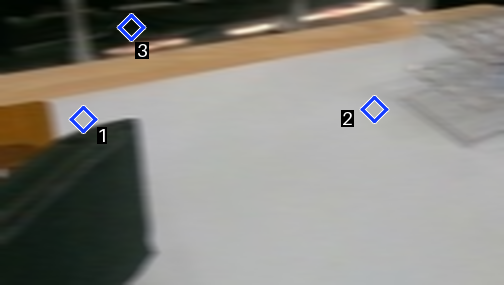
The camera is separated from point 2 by 41.9 centimetres.
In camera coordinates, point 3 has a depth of 209.5 centimetres.
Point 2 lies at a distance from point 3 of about 180.9 centimetres.
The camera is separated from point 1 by 40.9 centimetres.
